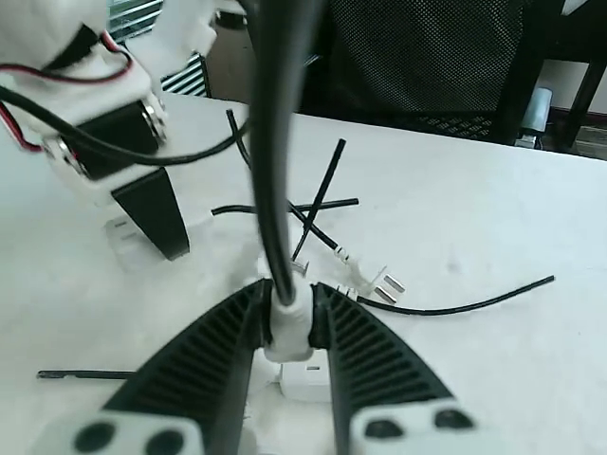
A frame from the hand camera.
1. Work out how far pixel [301, 263] is from the camera's viewpoint.
roughly 304 mm
2. Where along the depth axis is pixel [300, 332], counting from the camera?
roughly 123 mm
3. Verify: pixel [72, 211] has smaller depth from the camera than pixel [489, 105]. Yes or no?
yes
4. Is pixel [476, 355] more in the foreground than pixel [350, 46]? Yes or no?
yes
5. Estimate how far from the lens pixel [278, 438] is.
roughly 215 mm
